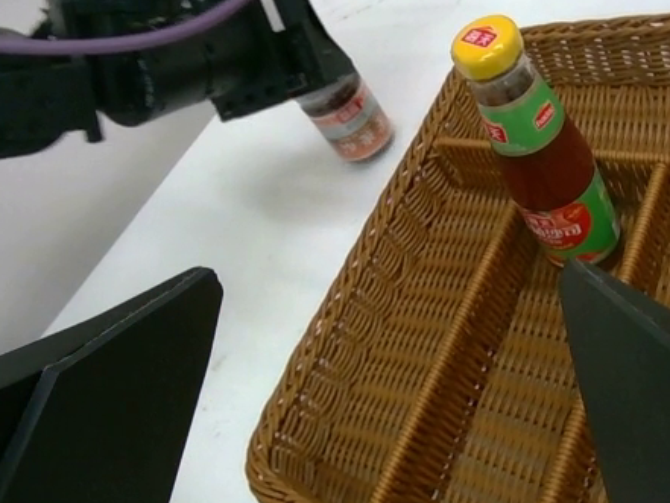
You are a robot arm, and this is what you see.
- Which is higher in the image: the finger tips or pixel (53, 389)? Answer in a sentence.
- The finger tips are higher in the image.
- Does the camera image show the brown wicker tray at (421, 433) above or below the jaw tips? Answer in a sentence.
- In the camera image, the brown wicker tray at (421, 433) is below the jaw tips.
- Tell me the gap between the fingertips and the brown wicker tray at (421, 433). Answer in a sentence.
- The fingertips are 216mm from the brown wicker tray at (421, 433).
